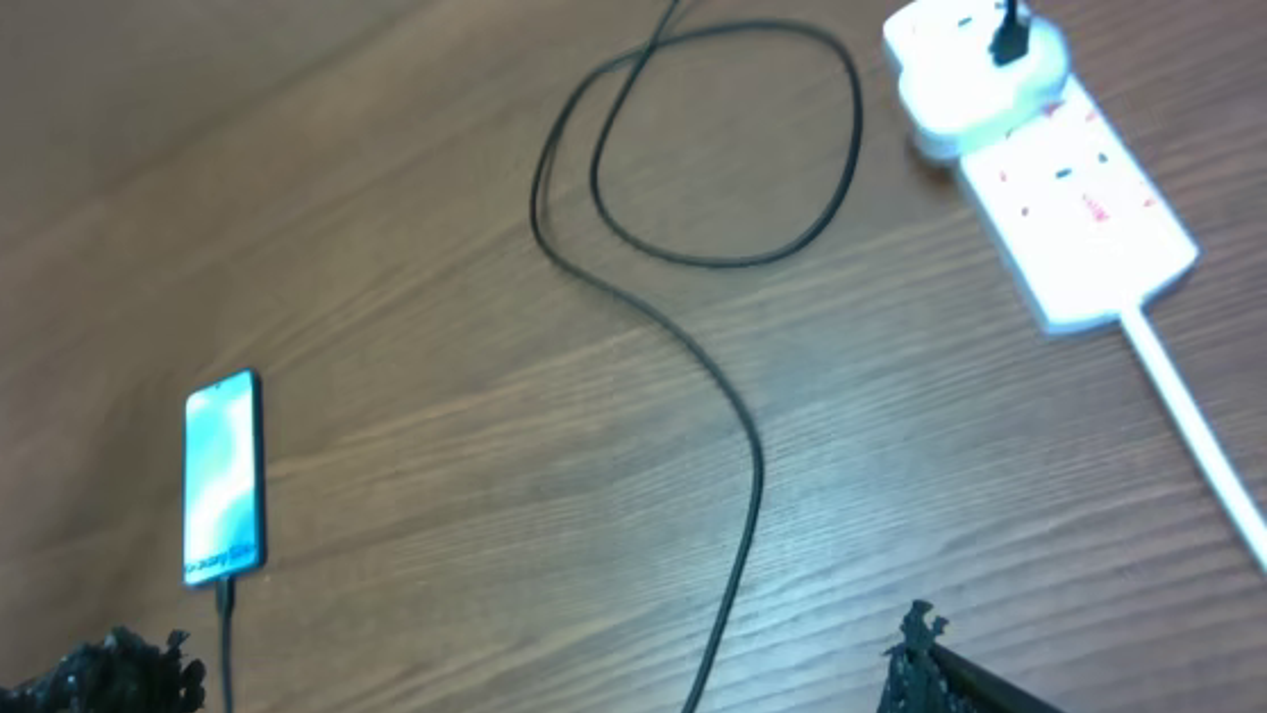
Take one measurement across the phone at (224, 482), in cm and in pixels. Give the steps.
Physical size ≈ 15.6 cm
Endpoints: (224, 380), (224, 575)
Apparent size = 575 - 380 = 195 px
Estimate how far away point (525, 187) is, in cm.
53.0
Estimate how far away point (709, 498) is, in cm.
40.6
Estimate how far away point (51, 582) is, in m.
0.620
